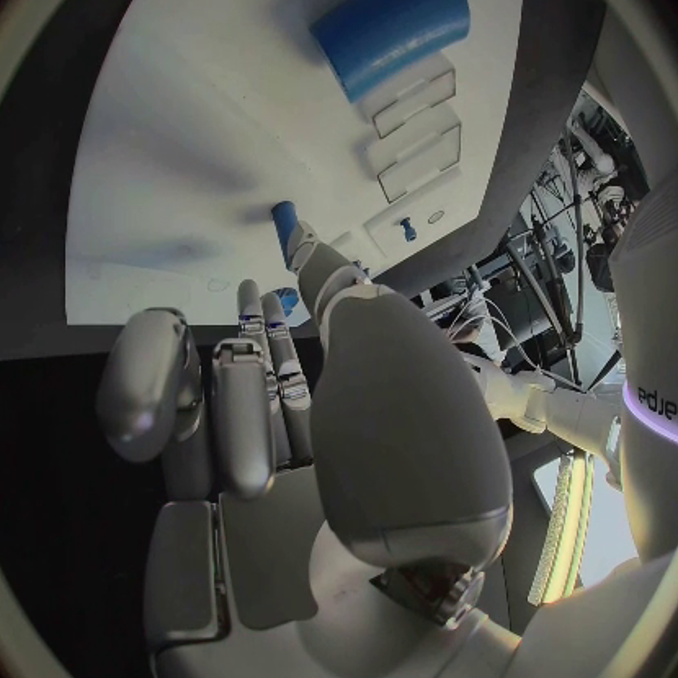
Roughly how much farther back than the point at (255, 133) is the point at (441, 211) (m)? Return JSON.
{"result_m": 0.143}
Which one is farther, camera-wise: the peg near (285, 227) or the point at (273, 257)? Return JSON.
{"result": "point at (273, 257)"}
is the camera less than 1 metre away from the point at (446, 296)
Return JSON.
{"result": false}
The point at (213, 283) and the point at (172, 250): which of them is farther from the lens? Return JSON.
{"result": "point at (213, 283)"}
